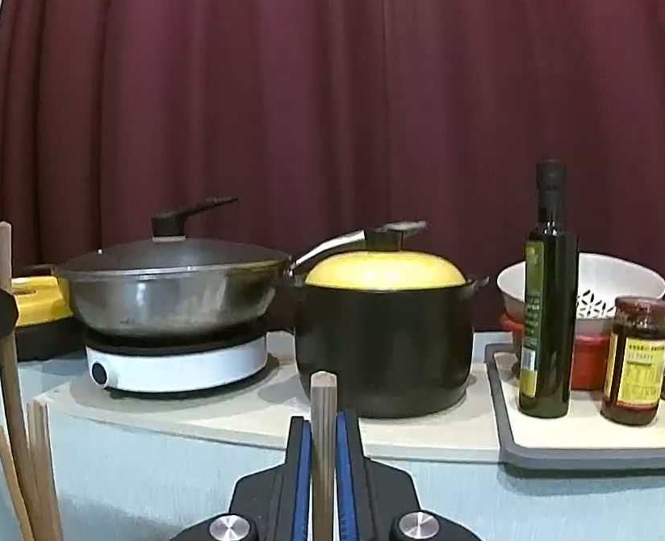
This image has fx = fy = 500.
How far is pixel (621, 446) from me, looking through this camera in mm? No need to be exact. Just the number. 385
Can you tell me which is farther away, pixel (106, 97) or pixel (188, 474)? pixel (106, 97)
the depth at pixel (616, 65) in mm? No need to be exact. Just the number. 718
Taking depth into account, what's the distance between pixel (621, 446) and pixel (188, 474) in mm? No need to be exact. Just the number. 423
Distance from pixel (647, 139) to pixel (386, 277) in mm? No need to be exact. Just the number. 585
